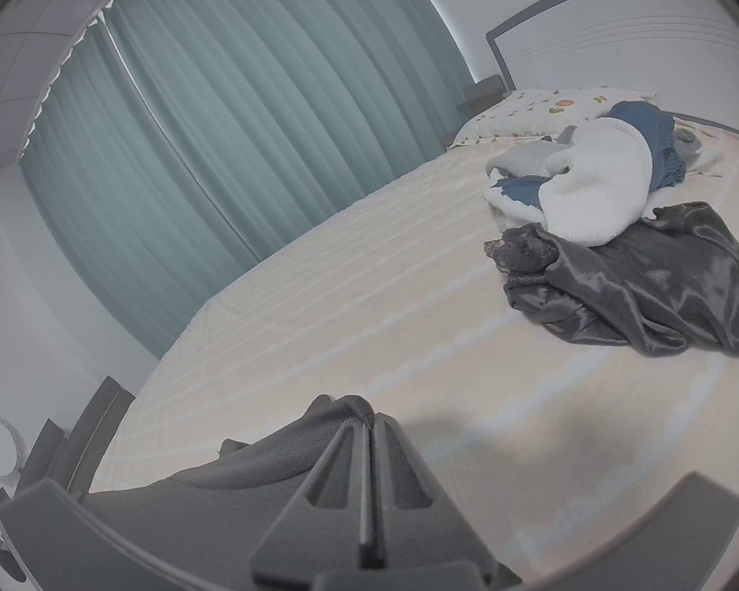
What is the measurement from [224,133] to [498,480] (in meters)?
1.618

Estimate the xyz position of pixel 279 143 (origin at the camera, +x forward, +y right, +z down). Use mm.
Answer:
(1089, -491, -835)

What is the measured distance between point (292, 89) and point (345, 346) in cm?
138.4

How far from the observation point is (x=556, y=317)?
0.148 m

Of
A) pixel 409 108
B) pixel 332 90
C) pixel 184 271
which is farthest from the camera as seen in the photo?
pixel 184 271

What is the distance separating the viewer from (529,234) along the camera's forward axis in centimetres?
17.8

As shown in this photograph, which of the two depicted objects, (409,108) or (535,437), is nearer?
(535,437)

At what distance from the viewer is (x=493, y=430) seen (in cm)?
13.1

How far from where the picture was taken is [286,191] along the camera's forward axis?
1230mm

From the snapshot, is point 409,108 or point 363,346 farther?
point 409,108

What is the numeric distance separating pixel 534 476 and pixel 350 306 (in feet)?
0.950

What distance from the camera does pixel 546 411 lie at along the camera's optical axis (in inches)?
4.75

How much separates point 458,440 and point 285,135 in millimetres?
1442

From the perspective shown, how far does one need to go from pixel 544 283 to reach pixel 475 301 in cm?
7.4

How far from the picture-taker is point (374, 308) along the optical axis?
12.05 inches

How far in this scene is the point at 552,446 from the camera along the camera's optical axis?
10.3 centimetres

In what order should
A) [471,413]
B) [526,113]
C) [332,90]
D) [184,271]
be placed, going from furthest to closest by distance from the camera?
1. [184,271]
2. [332,90]
3. [526,113]
4. [471,413]

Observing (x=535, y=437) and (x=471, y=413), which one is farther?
(x=471, y=413)

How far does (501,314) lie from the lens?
198 millimetres

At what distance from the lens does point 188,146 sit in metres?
0.989

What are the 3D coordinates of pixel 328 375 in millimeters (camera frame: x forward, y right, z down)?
(252, -46, 90)

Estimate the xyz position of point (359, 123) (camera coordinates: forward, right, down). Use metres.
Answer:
(1.095, -0.052, -0.938)

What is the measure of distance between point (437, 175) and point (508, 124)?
11.41 inches
